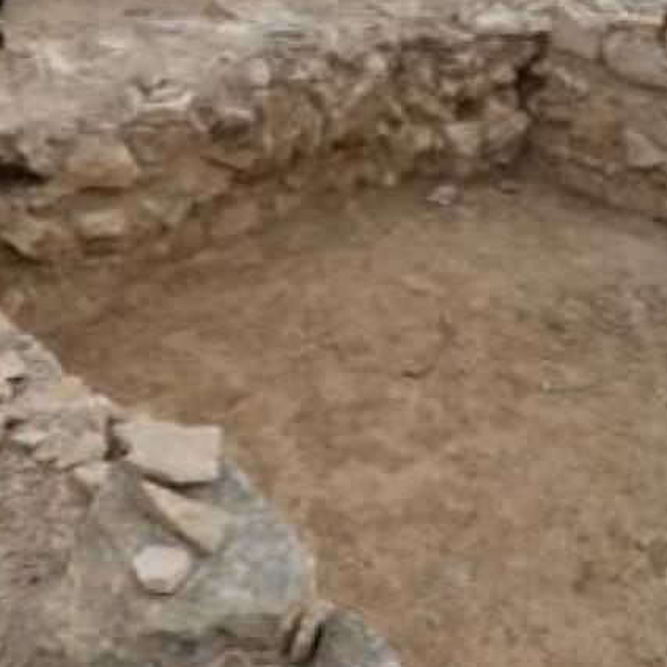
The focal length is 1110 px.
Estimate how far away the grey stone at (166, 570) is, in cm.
295.3
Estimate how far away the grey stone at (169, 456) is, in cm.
324.8
